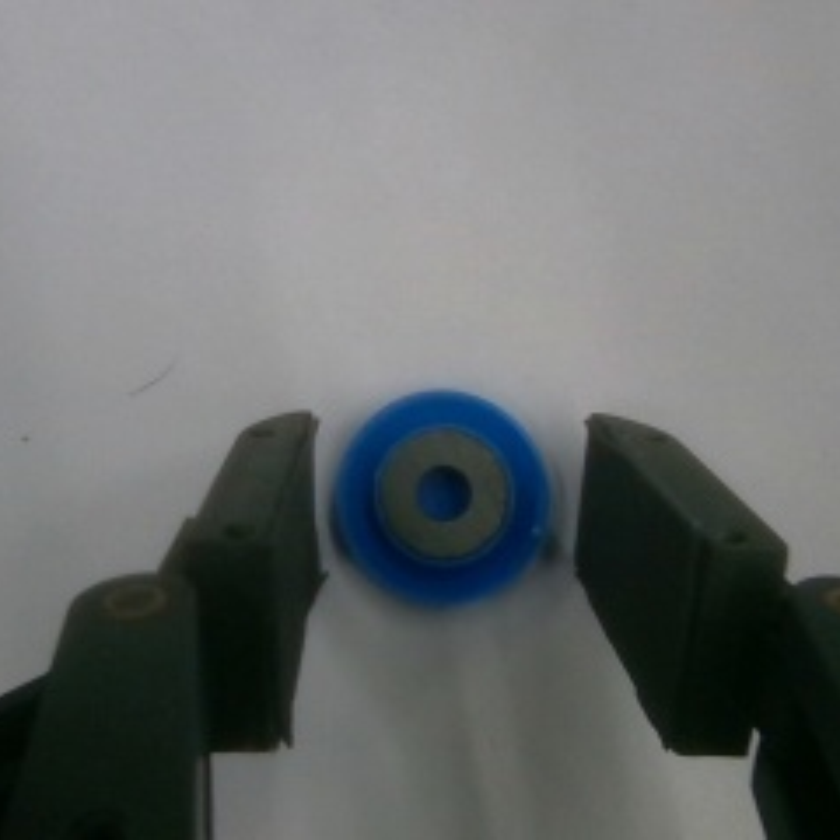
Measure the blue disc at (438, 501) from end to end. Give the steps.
Actual size ≈ 2.9 cm
Edge pixels: (367, 573), (515, 425)
Size in the image = √((515 - 367)² + (573 - 425)²) = 209 px
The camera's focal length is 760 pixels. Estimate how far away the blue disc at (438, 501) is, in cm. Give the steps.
Distance = focal length · actual size / size in the image = 760 · 2.9 / 209 = 10.5 cm
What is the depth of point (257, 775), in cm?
10.8
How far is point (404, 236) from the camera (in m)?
0.116
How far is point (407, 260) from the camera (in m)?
0.116
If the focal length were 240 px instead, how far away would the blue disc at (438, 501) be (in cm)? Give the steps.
Distance = focal length · actual size / size in the image = 240 · 2.9 / 209 = 3.3 cm
